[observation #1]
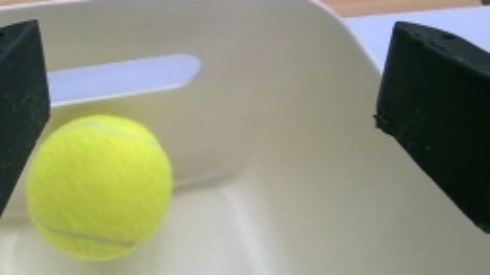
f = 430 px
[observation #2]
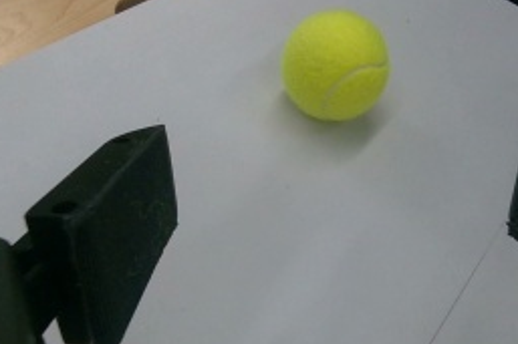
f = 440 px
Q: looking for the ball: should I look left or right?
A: right
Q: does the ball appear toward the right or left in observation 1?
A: left
